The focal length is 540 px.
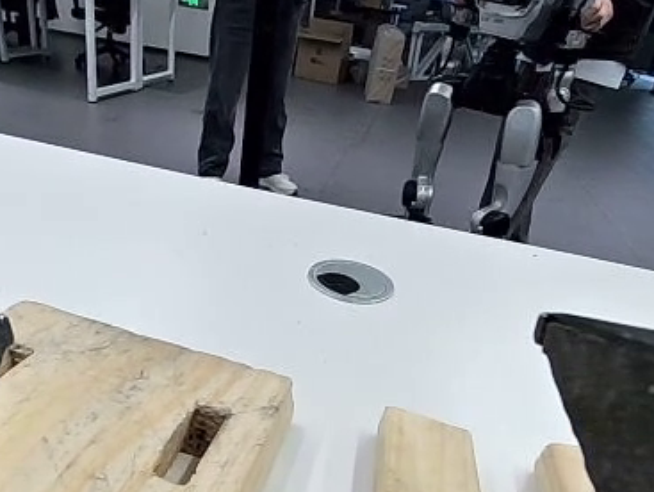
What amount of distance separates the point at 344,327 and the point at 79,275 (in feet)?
0.547

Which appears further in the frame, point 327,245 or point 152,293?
point 327,245

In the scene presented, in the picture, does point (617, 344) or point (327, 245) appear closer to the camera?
point (617, 344)

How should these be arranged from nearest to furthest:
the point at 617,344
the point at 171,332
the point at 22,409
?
the point at 617,344, the point at 22,409, the point at 171,332

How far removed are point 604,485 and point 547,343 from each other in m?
0.025

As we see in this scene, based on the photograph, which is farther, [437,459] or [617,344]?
[437,459]

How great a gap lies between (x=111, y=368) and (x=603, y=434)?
0.188 meters

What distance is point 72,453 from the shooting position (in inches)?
6.77

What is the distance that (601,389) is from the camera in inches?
3.15

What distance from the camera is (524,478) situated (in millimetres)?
235

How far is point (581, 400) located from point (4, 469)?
169mm

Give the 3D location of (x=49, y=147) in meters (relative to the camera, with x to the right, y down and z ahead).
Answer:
(-0.271, -0.096, 0.517)

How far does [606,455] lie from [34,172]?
488mm

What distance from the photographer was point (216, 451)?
0.603 feet

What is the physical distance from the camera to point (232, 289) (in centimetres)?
33.8

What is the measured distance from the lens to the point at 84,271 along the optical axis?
32.6 centimetres

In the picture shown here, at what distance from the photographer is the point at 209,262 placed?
1.195ft

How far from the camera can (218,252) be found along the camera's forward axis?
38.0cm

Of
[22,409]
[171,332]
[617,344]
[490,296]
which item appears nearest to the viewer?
[617,344]

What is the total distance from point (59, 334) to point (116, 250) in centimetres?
13.8

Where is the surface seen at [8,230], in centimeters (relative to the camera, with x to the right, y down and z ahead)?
(-21.9, -1.1, 35.8)

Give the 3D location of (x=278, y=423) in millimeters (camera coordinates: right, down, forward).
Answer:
(-19, 71, 209)

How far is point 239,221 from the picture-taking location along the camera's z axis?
43.3 cm
